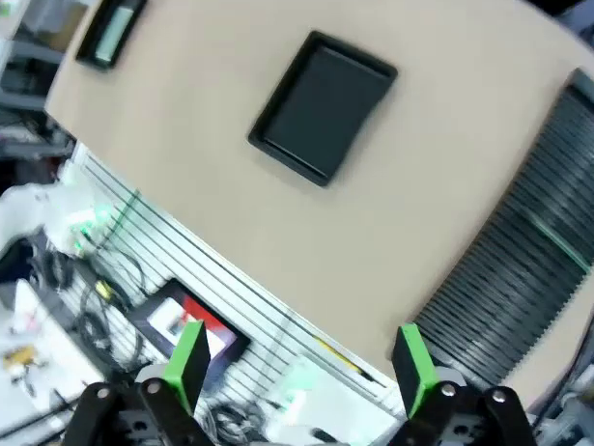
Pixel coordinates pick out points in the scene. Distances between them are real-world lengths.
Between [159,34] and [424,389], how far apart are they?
2.222 feet

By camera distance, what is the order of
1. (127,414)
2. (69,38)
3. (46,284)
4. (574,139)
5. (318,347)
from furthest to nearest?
(69,38) > (46,284) > (318,347) > (574,139) > (127,414)

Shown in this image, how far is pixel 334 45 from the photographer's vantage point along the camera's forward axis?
44.0 centimetres

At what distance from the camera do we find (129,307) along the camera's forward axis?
79.6cm

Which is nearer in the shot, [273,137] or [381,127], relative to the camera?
[381,127]

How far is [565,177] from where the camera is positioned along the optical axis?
362mm

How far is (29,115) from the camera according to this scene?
166.6cm

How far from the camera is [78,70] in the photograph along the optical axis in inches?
24.56

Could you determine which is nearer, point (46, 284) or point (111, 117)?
point (111, 117)

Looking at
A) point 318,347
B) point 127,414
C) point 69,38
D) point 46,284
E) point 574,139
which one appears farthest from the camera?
point 69,38

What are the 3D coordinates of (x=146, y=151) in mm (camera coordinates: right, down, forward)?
(-270, -131, 575)

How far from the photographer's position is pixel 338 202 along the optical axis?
0.482 meters

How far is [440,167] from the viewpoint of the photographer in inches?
17.11

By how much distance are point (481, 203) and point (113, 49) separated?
27.39 inches

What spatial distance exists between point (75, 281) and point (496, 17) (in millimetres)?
1147

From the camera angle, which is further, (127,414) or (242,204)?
(242,204)

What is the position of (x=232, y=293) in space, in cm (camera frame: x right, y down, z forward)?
(-13.4, 14.7, 70.0)

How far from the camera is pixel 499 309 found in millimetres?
405

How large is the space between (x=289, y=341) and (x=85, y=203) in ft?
2.022

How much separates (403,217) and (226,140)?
0.952 ft

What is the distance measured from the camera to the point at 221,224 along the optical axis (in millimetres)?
540

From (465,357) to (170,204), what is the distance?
0.525 m

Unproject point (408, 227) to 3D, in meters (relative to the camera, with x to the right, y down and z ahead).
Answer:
(0.151, 0.005, 0.456)
